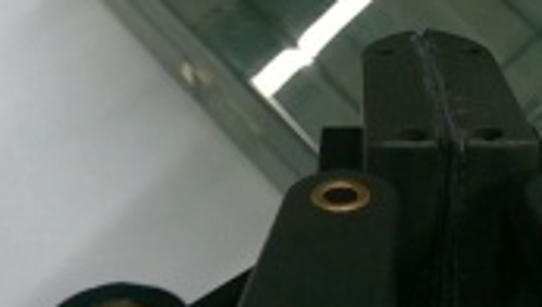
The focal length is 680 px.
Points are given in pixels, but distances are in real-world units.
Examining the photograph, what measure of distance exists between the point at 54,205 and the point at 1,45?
0.048 m

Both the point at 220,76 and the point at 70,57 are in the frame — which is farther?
the point at 70,57

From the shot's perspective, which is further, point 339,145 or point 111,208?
point 111,208

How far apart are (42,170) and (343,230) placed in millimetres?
124

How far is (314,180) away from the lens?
82mm

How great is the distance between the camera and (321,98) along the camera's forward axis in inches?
5.88

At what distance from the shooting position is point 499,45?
20.0 cm

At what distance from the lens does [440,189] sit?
0.085 m

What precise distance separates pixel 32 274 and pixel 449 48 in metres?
0.111

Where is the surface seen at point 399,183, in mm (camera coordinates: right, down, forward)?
(16, 4, 85)

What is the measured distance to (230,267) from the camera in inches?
6.77

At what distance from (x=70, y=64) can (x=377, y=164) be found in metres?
0.127

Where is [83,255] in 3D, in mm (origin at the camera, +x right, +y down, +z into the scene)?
(-44, 24, 171)

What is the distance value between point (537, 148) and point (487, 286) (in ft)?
0.062

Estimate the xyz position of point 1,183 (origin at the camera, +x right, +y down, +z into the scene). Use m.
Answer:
(-0.064, 0.007, 0.177)

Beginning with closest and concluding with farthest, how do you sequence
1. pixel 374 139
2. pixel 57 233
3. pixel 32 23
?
pixel 374 139 < pixel 57 233 < pixel 32 23

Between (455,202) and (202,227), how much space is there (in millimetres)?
101

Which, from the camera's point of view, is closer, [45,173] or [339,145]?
[339,145]

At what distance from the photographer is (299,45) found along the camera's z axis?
156mm

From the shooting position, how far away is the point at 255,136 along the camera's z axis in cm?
16.4

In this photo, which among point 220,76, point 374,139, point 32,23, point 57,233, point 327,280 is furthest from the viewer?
point 32,23

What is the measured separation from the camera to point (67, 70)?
19.0cm

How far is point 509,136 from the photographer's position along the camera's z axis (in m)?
0.083
